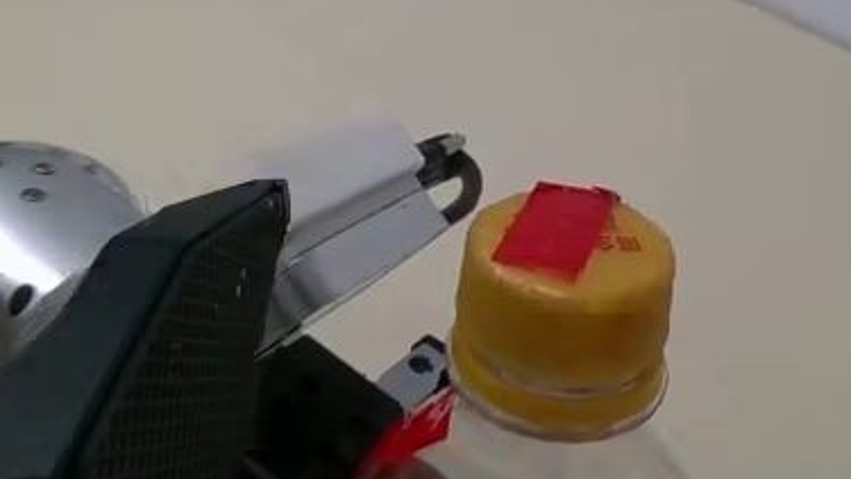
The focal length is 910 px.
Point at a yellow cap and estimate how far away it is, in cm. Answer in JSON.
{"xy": [561, 350], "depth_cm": 10.4}
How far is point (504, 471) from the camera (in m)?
0.116
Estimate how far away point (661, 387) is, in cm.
11.8
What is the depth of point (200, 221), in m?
0.082
